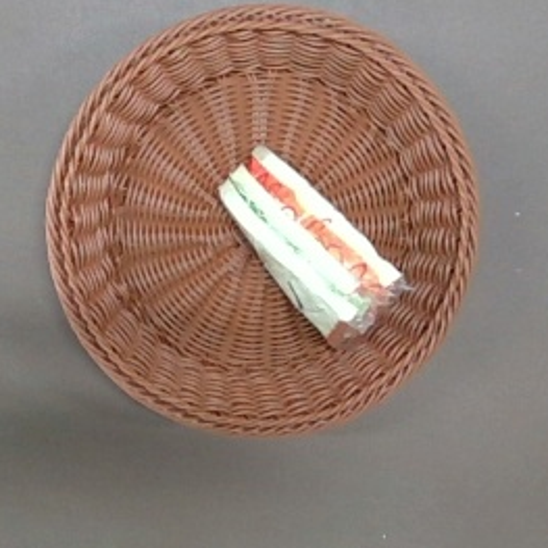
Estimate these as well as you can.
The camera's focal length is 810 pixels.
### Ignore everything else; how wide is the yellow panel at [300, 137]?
I don't see any yellow panel in this image.

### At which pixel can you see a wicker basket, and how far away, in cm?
[136, 276], 59.5 centimeters

